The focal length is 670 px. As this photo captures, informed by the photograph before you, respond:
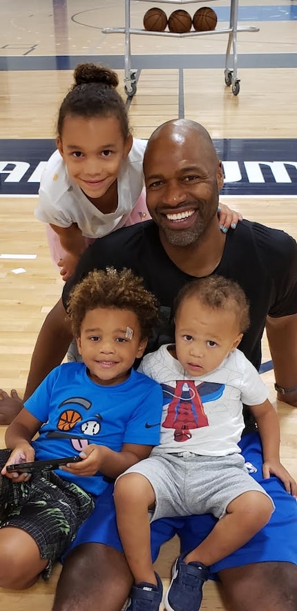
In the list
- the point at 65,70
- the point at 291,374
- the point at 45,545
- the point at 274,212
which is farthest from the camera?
the point at 65,70

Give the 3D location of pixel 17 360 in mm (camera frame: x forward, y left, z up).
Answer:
(2475, 484, -202)

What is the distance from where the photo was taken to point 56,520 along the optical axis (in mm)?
1496

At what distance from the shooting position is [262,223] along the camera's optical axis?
3.54 metres

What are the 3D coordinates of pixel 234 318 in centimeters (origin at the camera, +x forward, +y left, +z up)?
(162, -21, -3)

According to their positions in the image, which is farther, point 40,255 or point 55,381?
point 40,255

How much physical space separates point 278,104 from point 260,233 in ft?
15.3

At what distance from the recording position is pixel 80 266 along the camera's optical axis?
1.83 m

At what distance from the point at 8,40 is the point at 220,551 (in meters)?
10.0

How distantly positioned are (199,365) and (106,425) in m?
0.27

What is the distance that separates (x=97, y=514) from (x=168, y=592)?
9.4 inches

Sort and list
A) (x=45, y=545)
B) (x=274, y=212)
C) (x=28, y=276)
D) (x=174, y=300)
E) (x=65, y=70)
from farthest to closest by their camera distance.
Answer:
(x=65, y=70), (x=274, y=212), (x=28, y=276), (x=174, y=300), (x=45, y=545)

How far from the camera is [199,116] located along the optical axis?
5617 millimetres

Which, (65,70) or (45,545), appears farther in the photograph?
(65,70)

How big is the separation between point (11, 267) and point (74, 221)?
4.03 ft

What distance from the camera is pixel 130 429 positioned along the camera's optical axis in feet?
5.30

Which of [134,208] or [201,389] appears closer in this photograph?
[201,389]

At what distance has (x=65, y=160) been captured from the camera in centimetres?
191

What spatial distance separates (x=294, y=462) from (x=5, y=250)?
1942 millimetres

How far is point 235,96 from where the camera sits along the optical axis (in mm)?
6336

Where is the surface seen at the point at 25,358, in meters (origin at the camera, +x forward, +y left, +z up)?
(2.48, 0.45, -0.20)

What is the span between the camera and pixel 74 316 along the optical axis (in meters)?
1.70

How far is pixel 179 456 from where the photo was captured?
161cm
